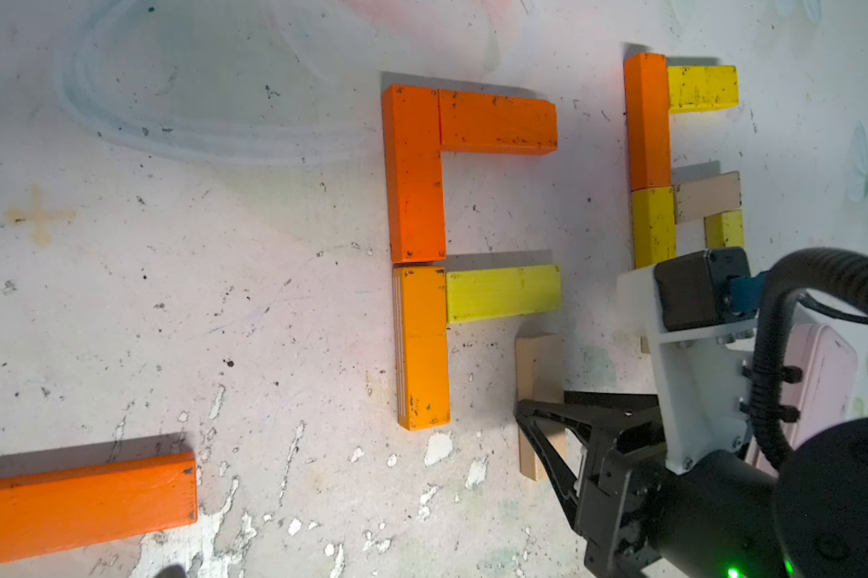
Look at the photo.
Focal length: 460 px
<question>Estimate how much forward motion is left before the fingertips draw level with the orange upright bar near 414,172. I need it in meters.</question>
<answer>0.194 m</answer>
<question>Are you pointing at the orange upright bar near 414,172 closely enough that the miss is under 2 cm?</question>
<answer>Nope</answer>
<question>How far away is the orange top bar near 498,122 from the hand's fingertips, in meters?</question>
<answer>0.244 m</answer>
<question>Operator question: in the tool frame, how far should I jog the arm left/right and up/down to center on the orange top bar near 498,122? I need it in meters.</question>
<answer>0.061 m to the right, then 0.060 m up</answer>
